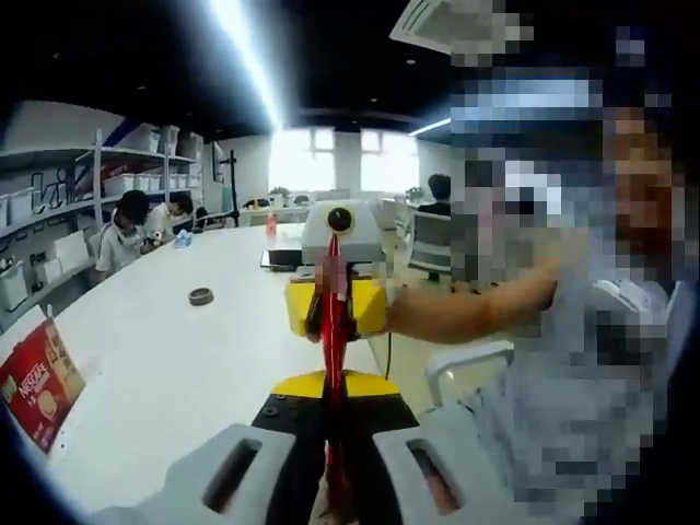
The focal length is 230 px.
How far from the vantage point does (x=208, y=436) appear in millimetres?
215

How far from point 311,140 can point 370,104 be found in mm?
1534

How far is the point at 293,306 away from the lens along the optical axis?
115mm

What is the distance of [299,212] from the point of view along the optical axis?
3.13m

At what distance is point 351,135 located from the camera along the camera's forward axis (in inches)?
171.17

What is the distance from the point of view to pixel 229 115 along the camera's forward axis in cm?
322.0

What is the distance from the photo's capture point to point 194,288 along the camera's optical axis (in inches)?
26.41

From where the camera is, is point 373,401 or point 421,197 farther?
point 421,197

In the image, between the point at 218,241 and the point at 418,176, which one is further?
the point at 418,176

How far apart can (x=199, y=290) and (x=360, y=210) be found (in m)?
0.61

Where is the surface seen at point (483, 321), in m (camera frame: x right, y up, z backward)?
(0.219, -0.086, -0.302)

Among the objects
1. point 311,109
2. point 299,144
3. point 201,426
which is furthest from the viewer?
point 299,144

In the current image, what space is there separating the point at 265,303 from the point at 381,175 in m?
4.61

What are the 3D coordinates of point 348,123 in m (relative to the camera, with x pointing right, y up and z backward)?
(0.133, 3.007, -4.238)

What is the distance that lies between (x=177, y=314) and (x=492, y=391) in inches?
30.83

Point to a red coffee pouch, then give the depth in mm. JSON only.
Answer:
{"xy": [334, 301], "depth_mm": 110}

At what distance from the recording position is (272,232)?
138.0 centimetres

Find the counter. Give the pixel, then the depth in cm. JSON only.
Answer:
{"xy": [164, 350], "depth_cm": 36.9}

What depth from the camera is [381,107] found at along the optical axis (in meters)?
3.36
